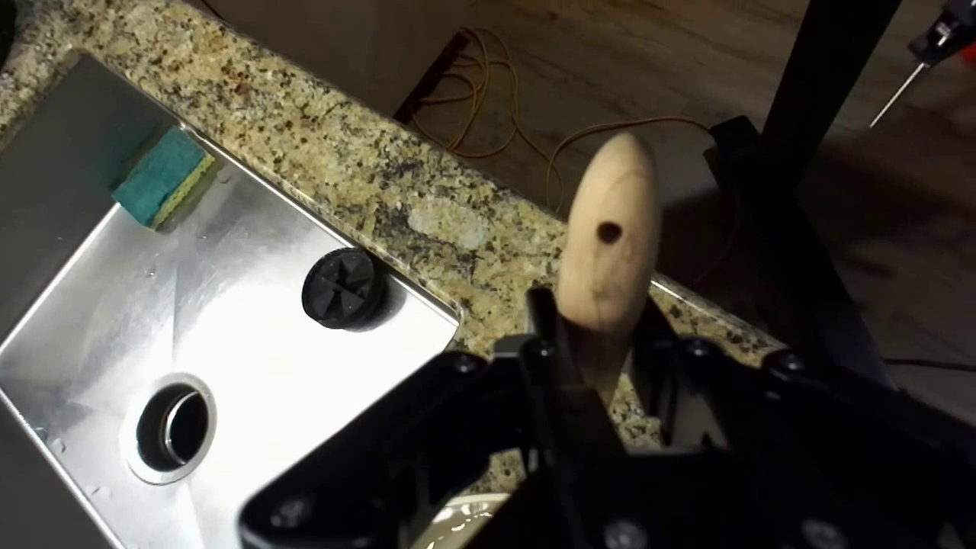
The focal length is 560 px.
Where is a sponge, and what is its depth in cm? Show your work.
Pixel: (165, 178)
Opposite edges: (140, 159), (187, 200)
Size in the image = √((187 - 140)² + (200 - 159)²) = 62 px
True size ≈ 7.7 cm
Depth = focal length × true size / size in the image = 560 × 7.7 / 62 = 69.5 cm
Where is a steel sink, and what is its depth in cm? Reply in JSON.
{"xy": [251, 358], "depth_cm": 59.1}
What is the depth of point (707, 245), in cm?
118.0
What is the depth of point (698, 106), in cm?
126.1
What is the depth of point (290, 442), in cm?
55.2
